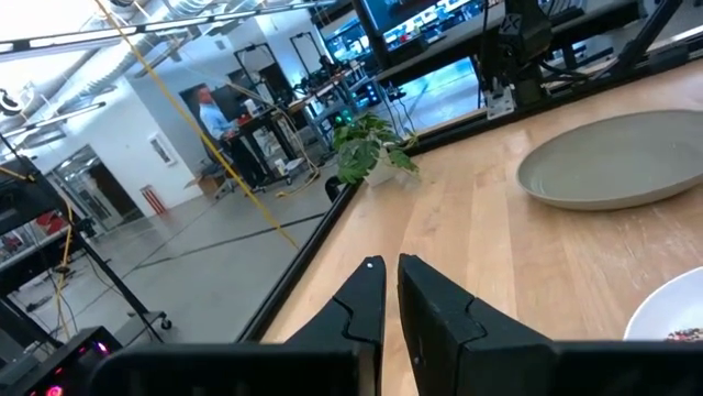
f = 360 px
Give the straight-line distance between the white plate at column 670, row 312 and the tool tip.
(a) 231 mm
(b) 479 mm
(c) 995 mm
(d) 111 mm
(a) 231 mm
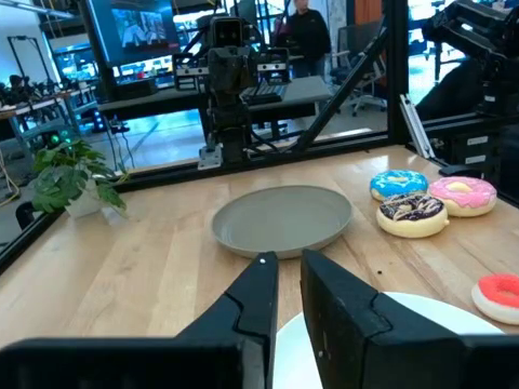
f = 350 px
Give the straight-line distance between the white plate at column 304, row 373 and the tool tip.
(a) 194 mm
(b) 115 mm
(a) 194 mm
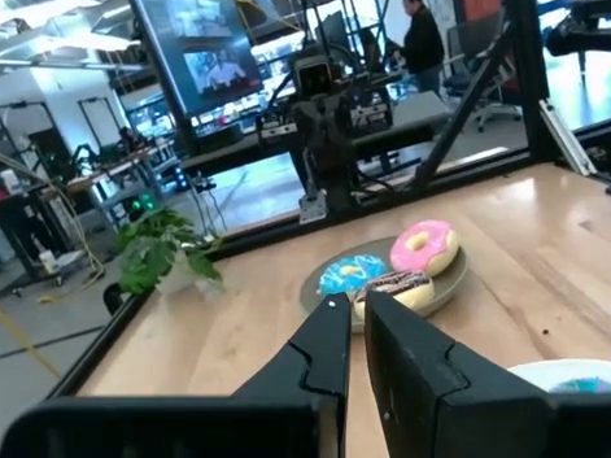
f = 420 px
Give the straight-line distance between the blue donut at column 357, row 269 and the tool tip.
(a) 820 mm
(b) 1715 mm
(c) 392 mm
(c) 392 mm
